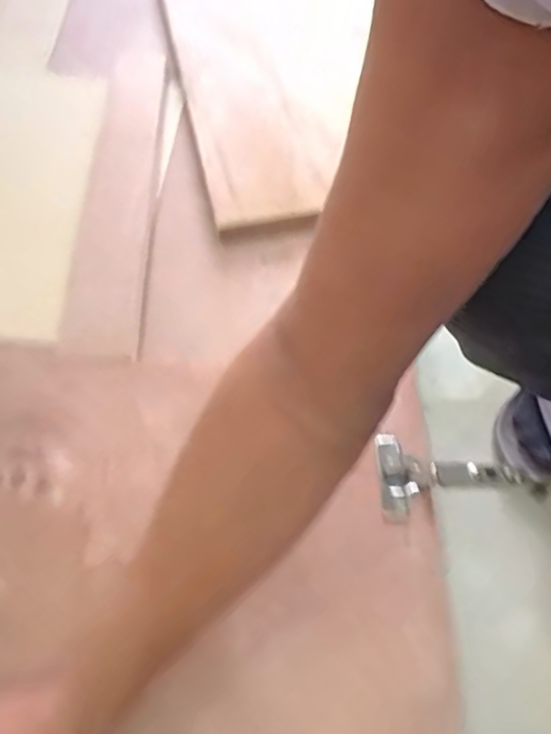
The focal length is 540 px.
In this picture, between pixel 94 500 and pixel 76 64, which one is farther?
pixel 76 64

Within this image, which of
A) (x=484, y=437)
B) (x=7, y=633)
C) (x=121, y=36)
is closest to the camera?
(x=7, y=633)

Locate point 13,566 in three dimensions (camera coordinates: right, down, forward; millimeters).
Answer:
(-181, 138, 370)

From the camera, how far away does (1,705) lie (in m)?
0.295

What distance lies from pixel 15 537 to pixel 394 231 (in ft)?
1.110

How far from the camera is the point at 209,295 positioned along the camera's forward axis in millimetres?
519

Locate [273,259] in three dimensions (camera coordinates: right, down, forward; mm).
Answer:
(-2, -109, 544)

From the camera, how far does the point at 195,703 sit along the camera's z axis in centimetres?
33.0

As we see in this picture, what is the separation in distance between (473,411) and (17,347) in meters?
0.445

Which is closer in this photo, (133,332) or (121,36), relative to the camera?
(133,332)

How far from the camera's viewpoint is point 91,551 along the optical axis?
0.378 meters

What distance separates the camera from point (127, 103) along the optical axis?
64.1 cm

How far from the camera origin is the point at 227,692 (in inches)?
13.34

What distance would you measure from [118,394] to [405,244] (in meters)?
0.304

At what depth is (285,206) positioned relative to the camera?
552 mm

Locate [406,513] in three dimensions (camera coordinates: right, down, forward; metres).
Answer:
(0.097, 0.108, 0.397)

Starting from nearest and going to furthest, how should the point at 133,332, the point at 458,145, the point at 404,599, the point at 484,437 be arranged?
the point at 458,145 → the point at 404,599 → the point at 133,332 → the point at 484,437

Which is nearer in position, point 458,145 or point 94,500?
point 458,145

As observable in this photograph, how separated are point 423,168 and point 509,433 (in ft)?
1.319

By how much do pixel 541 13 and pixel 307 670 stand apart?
368 mm

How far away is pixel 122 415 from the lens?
442mm

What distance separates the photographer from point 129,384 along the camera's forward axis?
1.469ft

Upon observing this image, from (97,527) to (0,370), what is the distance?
16.2cm
